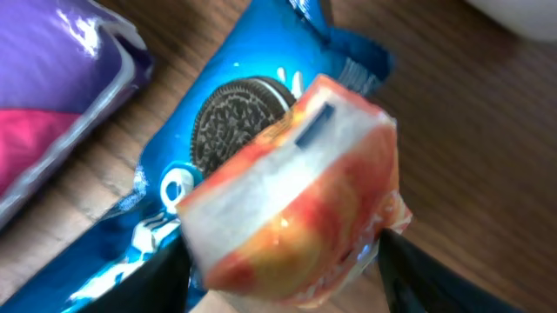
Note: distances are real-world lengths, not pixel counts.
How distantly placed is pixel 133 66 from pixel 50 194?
67 mm

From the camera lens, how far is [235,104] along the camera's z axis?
0.302 ft

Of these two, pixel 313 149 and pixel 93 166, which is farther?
pixel 93 166

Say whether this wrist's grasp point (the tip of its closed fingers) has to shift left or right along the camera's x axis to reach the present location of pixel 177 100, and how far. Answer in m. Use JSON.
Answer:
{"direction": "left", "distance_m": 0.041}

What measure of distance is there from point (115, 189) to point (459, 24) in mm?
167

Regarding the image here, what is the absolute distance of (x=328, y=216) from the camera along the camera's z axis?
7.2 centimetres

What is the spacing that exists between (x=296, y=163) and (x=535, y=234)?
0.138 m

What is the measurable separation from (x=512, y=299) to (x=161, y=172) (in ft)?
0.550

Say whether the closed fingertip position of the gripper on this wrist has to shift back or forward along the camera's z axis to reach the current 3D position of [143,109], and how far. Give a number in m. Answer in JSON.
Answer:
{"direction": "forward", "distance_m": 0.022}

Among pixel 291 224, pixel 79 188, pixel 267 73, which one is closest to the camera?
pixel 291 224

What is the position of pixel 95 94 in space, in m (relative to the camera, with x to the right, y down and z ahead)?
(-0.054, -0.018, 0.084)

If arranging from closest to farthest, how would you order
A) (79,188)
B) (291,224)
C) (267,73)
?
(291,224) → (267,73) → (79,188)

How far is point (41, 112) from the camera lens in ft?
0.242

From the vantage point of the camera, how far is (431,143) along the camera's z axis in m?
0.127

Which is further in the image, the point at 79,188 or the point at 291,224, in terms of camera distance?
the point at 79,188

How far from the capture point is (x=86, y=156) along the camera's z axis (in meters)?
0.115

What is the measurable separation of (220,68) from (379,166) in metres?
0.059

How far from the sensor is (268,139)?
0.252 feet

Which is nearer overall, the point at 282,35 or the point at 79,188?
the point at 282,35

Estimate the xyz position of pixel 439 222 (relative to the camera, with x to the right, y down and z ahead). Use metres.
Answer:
(0.075, 0.031, 0.129)

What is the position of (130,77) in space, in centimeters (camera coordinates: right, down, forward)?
(-4.9, -2.6, 9.5)

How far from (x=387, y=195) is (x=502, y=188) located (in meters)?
0.088

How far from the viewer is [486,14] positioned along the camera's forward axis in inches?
4.98

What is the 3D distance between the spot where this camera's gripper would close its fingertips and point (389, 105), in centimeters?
8.2

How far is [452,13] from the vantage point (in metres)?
0.126

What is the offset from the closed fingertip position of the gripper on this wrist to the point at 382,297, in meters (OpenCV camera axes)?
(0.049, 0.030, 0.033)

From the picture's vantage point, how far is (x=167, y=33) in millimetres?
116
